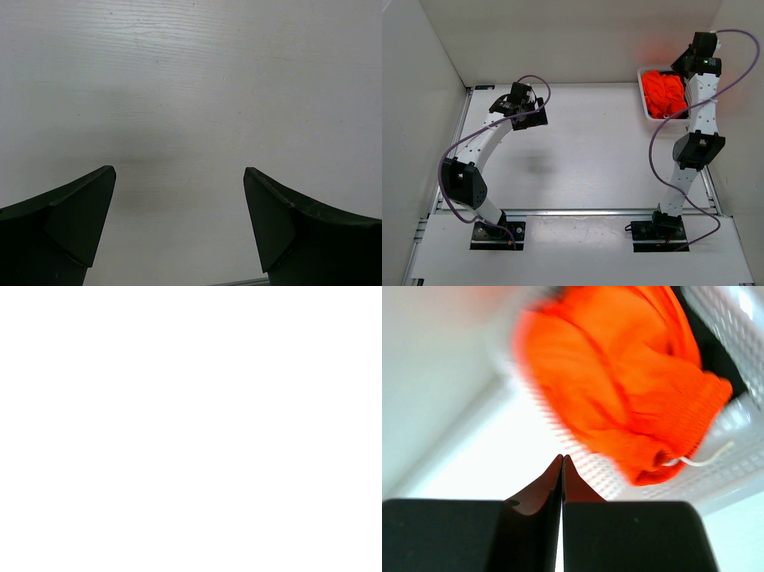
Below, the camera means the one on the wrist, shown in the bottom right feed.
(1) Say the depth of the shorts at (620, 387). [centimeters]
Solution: 29.7
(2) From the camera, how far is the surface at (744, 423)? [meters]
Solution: 0.310
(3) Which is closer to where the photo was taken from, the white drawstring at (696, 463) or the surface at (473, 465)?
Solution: white drawstring at (696, 463)
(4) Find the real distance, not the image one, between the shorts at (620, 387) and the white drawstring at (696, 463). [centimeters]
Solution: 15.2
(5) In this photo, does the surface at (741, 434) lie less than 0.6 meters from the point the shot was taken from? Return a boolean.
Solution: True
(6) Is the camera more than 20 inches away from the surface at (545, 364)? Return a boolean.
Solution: False
